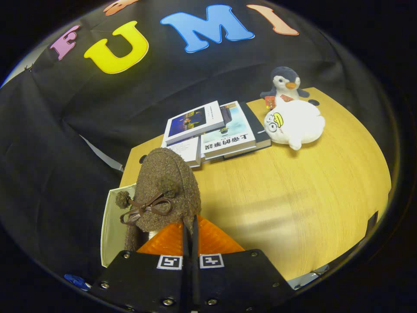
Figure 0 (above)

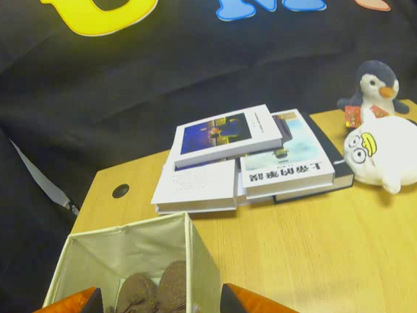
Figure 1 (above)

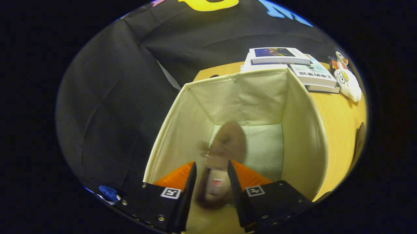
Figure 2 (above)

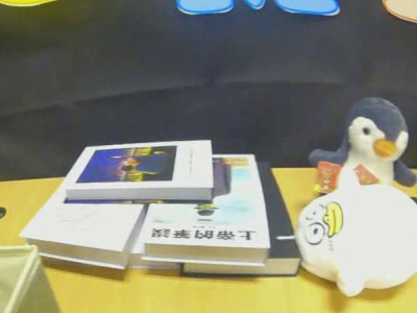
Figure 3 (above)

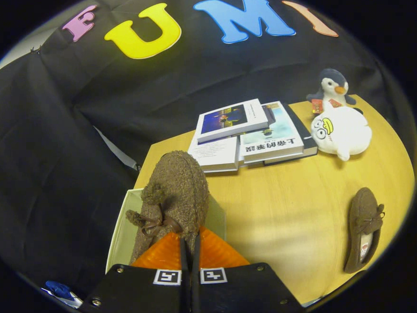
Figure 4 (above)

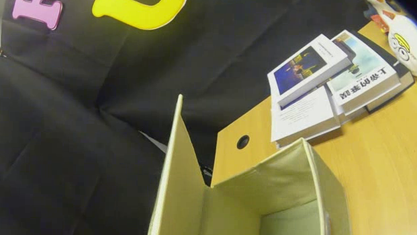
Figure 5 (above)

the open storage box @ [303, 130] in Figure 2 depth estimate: 9.9 cm
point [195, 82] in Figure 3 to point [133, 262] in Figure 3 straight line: 45.6 cm
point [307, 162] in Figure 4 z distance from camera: 37.6 cm
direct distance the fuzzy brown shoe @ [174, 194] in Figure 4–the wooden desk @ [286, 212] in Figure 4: 29.9 cm
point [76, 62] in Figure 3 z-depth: 68.9 cm
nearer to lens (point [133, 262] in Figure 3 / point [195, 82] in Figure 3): Point [133, 262] in Figure 3
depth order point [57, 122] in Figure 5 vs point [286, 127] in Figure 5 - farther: Point [57, 122] in Figure 5
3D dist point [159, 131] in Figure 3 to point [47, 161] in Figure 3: 29.4 cm
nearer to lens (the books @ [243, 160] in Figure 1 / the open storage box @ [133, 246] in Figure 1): The open storage box
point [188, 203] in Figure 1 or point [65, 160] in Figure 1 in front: Point [188, 203] in Figure 1
